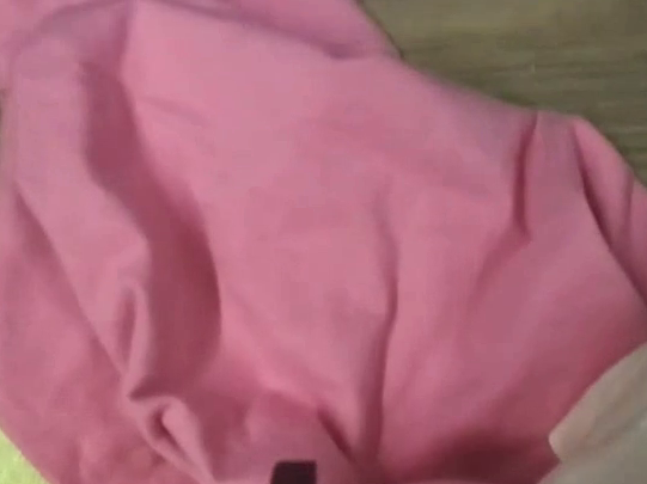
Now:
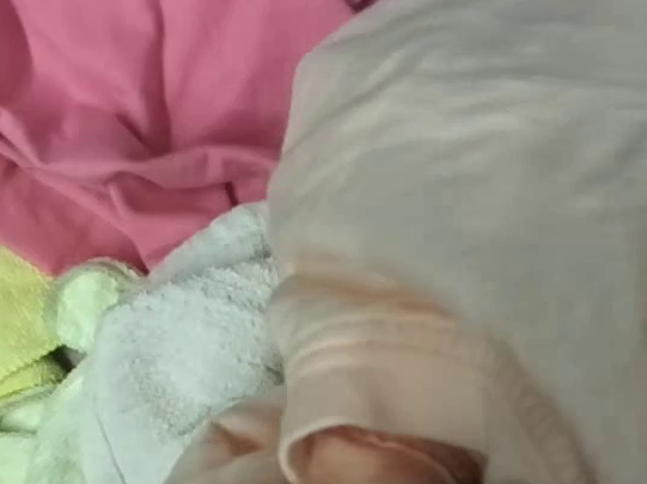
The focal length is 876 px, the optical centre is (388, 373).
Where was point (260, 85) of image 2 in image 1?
[517, 398]
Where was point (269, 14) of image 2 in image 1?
[543, 313]
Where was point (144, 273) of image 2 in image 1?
out of view
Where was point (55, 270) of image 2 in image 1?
out of view
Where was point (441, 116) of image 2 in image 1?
out of view
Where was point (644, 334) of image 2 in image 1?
out of view
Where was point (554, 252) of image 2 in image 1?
out of view
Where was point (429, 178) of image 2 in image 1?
out of view
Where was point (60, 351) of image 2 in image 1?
out of view
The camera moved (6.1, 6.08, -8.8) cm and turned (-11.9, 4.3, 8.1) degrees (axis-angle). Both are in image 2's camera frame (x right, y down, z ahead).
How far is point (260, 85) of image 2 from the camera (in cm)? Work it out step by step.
Same point in image 1: (517, 398)
Lens distortion: small
Without the rotation = (517, 398) rotated by (11.9, -4.3, -8.1) degrees = (441, 201)
Disparity in x = 441 - 260 = 181 px
Pixels from centre = 441 - 388 = 53 px
Depth = (focal length · move right - pixels from centre · move ahead) / disparity = (876 · 6.1 - 53 · (-8.8)) / 181 = (5343.6 - (-466.4)) / 181 = 5810 / 181 = 32.1 cm
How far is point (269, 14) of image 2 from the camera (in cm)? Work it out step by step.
Same point in image 1: (543, 313)
Lens distortion: small
Without the rotation = (543, 313) rotated by (11.9, -4.3, -8.1) degrees = (457, 109)
Disparity in x = 457 - 269 = 188 px
Pixels from centre = 457 - 388 = 69 px
Depth = (focal length · move right - pixels from centre · move ahead) / disparity = (876 · 6.1 - 69 · (-8.8)) / 188 = (5343.6 - (-607.2)) / 188 = 5950.8 / 188 = 31.7 cm
